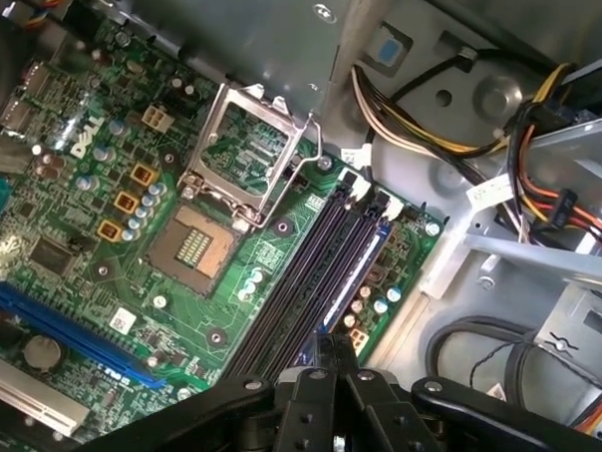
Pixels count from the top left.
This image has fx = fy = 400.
What's the range from the camera to the open processor socket at (250, 150) (millimetres)? Just the number.
223
Of point (586, 100) and point (146, 160), which sits deeper in the scene?
point (146, 160)
Tell me the distance from the viewpoint to the ram at (353, 270). In millimetres, please. Just the number.
211
